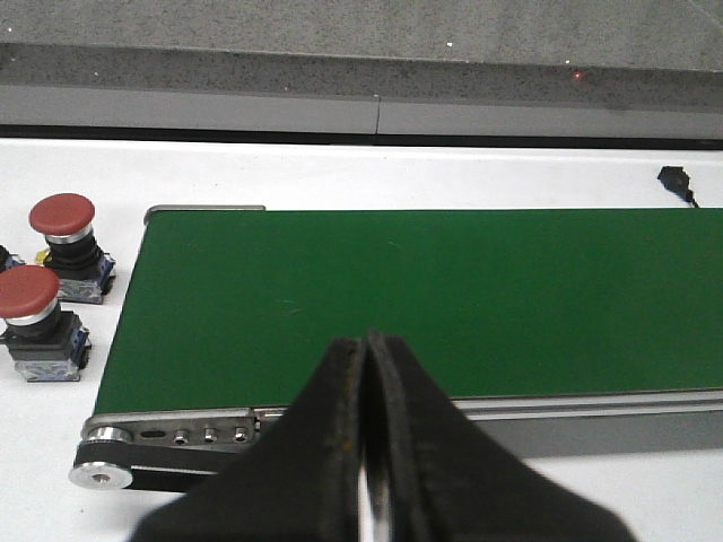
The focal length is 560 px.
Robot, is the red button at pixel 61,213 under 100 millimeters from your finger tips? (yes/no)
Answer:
No.
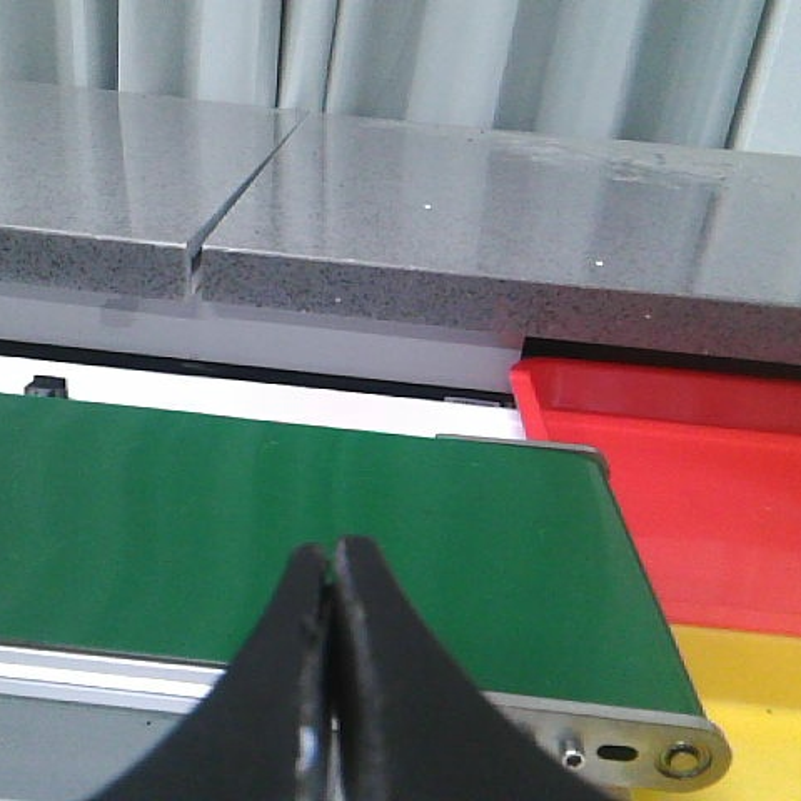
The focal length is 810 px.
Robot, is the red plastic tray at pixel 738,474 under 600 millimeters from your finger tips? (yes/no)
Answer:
Yes.
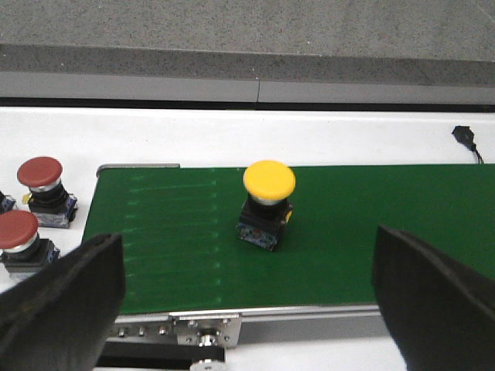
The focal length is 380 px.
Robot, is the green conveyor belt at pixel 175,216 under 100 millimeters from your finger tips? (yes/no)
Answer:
No.
